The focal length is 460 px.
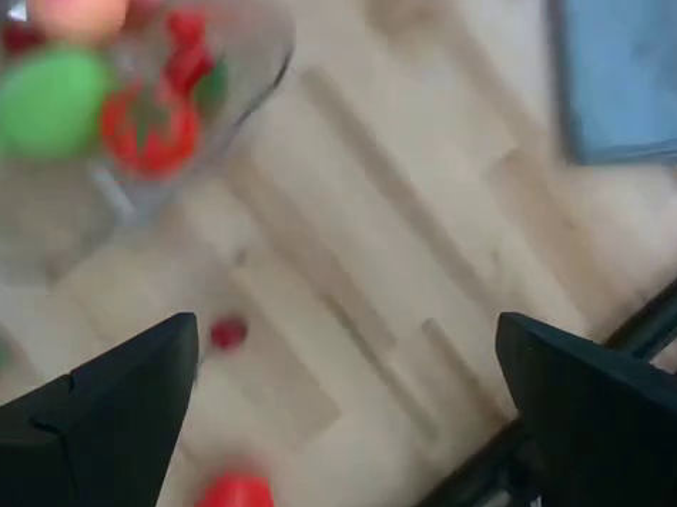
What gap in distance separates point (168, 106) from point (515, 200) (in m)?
0.24

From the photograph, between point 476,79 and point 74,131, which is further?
point 476,79

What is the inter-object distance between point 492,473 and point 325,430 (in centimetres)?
11.2

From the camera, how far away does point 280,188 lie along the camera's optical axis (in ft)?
1.01

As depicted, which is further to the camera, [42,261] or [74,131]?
[42,261]

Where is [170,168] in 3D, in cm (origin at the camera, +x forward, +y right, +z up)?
(26.2, -9.7, 4.9)

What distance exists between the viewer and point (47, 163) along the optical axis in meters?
0.28

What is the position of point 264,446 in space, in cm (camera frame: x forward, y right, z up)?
(30.6, -5.0, -12.8)

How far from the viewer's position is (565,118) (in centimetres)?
33.7

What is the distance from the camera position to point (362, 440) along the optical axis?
12.45 inches

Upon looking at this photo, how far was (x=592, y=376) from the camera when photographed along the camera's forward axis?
7.9cm

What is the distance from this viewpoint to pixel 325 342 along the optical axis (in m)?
0.31

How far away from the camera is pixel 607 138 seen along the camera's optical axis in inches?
12.84

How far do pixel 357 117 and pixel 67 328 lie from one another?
0.23 metres

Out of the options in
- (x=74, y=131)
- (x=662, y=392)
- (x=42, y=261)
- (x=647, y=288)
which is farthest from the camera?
(x=647, y=288)

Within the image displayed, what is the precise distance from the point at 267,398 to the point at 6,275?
18.3 cm

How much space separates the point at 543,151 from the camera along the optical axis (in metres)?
0.34

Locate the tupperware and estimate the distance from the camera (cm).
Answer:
(46,210), 28.5 cm
